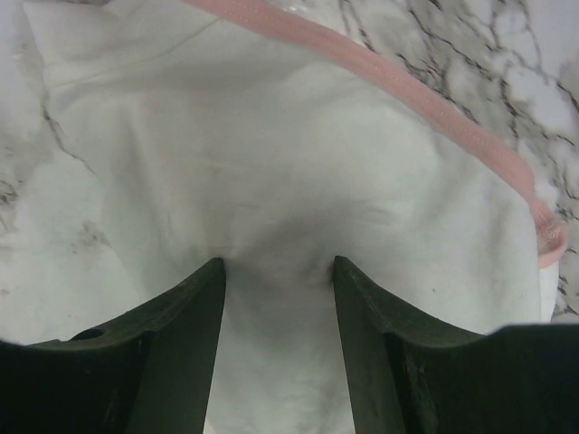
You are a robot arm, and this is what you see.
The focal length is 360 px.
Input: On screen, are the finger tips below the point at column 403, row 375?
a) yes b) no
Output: b
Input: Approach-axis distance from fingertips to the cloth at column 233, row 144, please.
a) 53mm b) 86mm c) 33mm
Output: c
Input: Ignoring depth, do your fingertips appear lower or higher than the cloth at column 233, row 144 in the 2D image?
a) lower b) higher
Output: a
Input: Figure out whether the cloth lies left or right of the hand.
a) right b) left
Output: b
